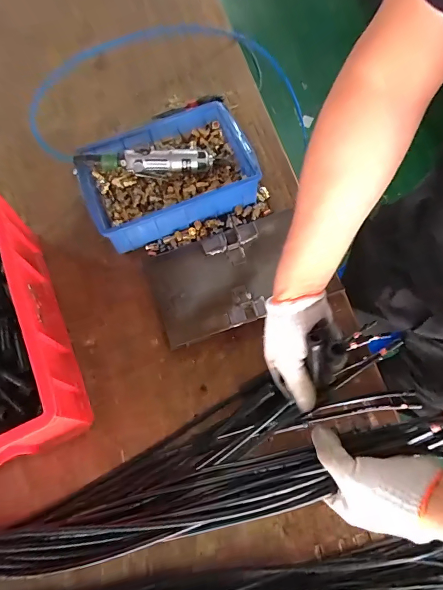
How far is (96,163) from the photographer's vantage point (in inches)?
26.81

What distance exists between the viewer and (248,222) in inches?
27.46

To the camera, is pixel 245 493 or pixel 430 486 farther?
pixel 245 493

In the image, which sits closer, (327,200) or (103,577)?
(327,200)

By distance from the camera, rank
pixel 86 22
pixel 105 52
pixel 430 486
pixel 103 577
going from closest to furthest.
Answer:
pixel 430 486 → pixel 103 577 → pixel 105 52 → pixel 86 22

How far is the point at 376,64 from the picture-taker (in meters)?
0.329

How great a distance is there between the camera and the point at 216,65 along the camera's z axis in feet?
2.971

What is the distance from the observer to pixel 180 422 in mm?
577

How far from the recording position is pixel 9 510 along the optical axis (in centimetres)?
52.4

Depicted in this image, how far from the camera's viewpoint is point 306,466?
1.400 feet

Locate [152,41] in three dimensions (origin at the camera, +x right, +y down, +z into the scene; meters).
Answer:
(-0.143, -0.528, 0.792)

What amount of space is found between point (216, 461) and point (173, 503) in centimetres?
7.6

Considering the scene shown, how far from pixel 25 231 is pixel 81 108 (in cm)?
37.2

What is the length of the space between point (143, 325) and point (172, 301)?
0.063 meters

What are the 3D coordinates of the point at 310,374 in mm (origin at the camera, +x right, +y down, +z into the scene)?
(105, 93, 446)

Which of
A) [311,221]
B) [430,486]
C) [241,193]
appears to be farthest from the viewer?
[241,193]

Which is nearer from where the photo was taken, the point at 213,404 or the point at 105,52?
the point at 213,404

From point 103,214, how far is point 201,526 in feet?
1.681

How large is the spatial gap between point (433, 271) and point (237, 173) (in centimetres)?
37.3

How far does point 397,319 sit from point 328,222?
0.275m

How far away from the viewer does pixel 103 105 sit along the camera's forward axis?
0.868 meters

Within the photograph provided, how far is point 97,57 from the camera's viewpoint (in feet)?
2.545

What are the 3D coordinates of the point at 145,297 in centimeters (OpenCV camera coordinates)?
(-13.1, 0.5, 65.2)
